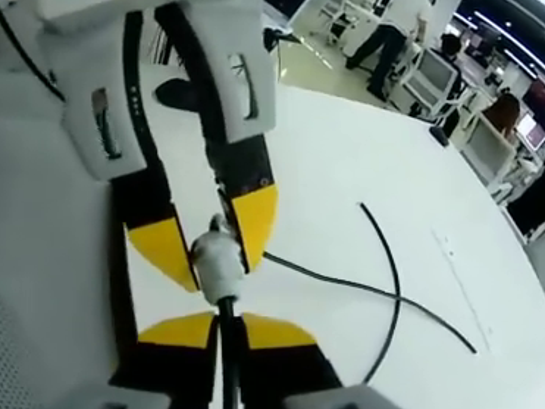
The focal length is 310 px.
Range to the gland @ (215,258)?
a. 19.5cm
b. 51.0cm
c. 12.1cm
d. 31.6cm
c.
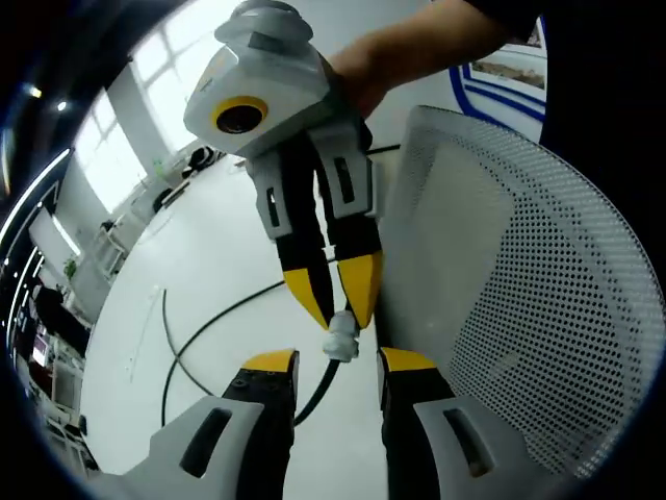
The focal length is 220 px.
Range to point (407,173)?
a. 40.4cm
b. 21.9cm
b.
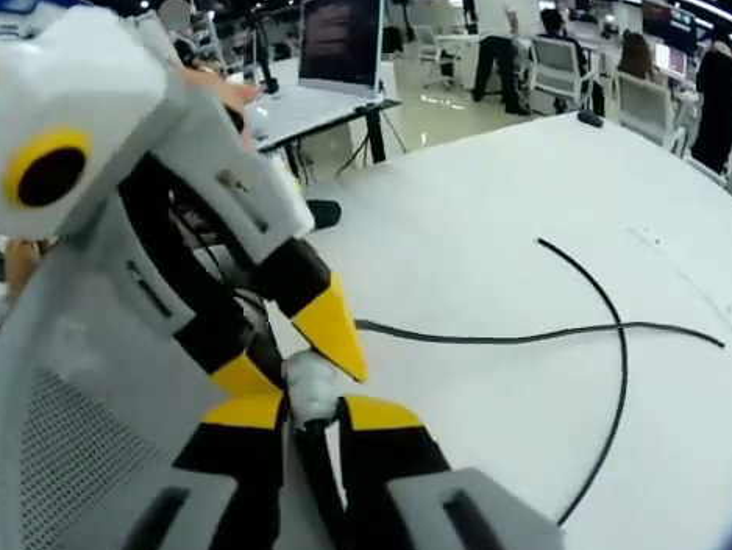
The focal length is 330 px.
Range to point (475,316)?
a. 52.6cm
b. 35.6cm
b.
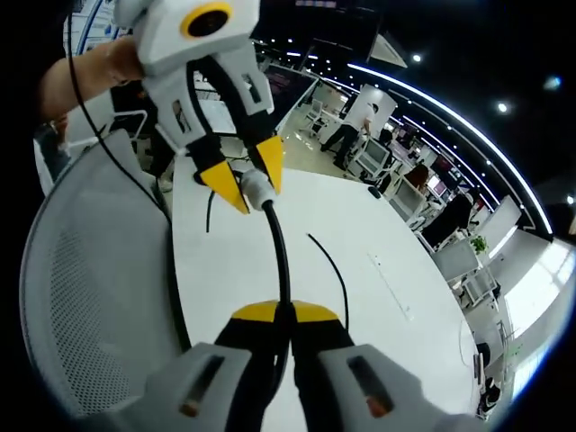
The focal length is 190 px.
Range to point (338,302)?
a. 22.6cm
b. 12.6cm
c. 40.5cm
c.
